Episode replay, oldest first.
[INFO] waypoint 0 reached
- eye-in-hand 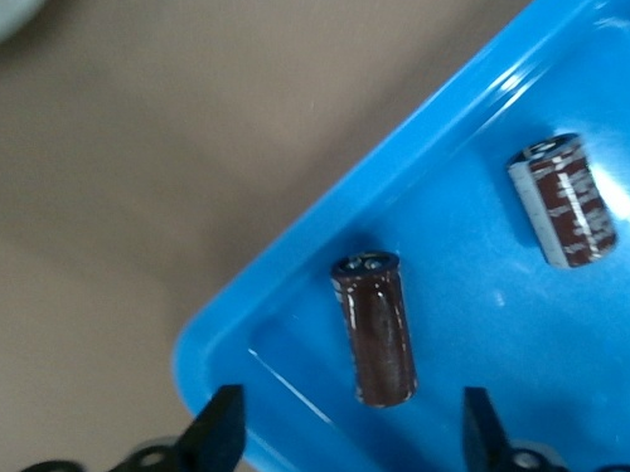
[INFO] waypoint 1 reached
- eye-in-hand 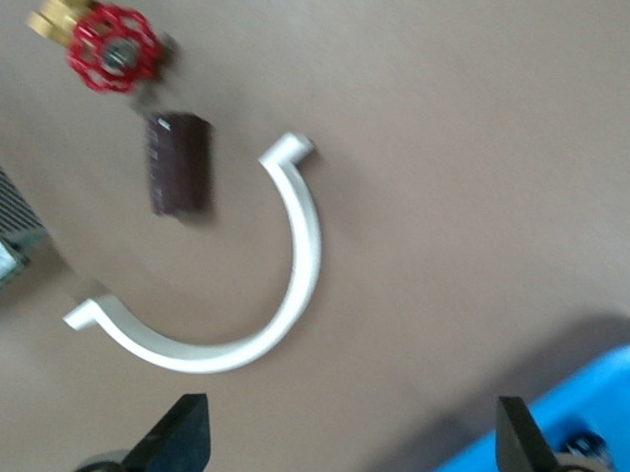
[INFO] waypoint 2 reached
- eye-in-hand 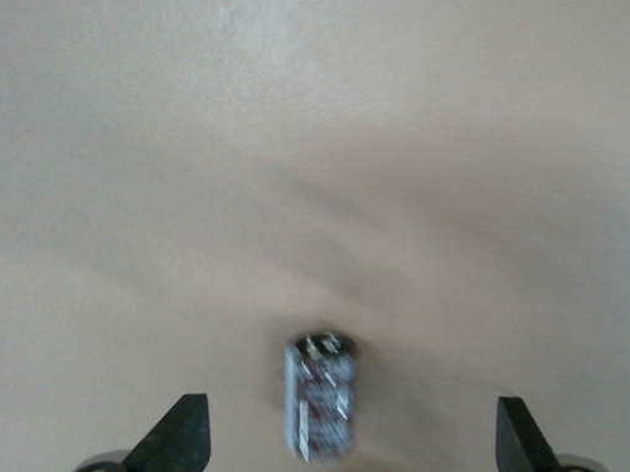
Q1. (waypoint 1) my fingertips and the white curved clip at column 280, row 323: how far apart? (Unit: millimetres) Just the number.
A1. 144

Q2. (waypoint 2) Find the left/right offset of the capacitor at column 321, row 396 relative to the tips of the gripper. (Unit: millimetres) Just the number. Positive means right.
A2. -16

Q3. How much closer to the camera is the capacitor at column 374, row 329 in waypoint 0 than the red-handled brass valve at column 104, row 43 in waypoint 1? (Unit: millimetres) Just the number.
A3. 66

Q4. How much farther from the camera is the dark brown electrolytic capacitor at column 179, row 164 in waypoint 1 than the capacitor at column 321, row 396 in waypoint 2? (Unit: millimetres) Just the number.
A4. 88

